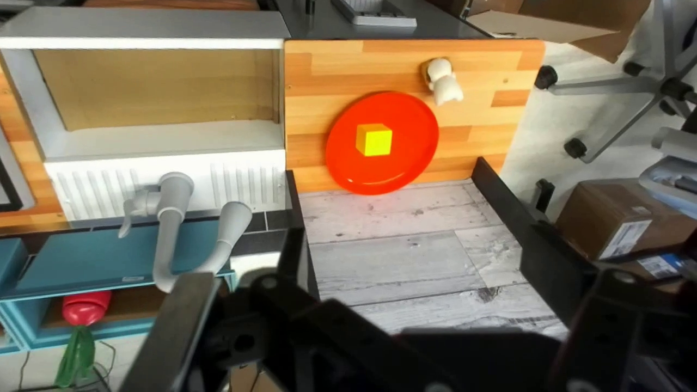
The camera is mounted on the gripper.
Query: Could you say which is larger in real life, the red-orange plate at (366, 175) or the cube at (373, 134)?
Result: red-orange plate
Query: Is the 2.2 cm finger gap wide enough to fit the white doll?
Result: No
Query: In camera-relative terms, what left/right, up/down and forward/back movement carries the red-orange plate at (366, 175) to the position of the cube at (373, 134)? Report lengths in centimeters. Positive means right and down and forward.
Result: [0.8, -6.0, -6.2]
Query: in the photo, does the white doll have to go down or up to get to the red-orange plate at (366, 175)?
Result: down
